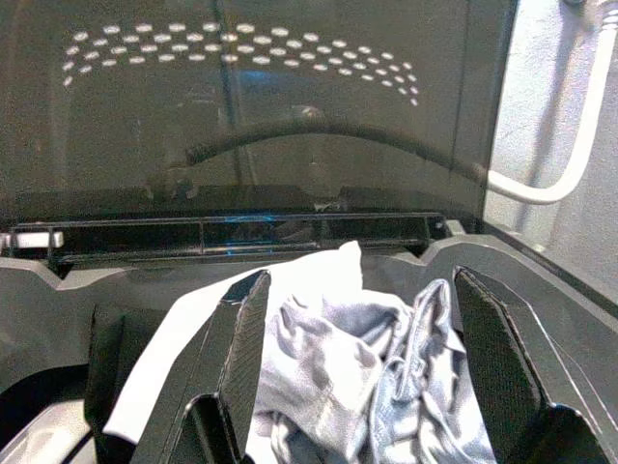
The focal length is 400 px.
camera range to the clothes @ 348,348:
220 mm
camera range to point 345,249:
334 mm
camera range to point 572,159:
511 mm
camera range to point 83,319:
309 mm
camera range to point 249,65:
308 mm
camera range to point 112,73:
286 mm
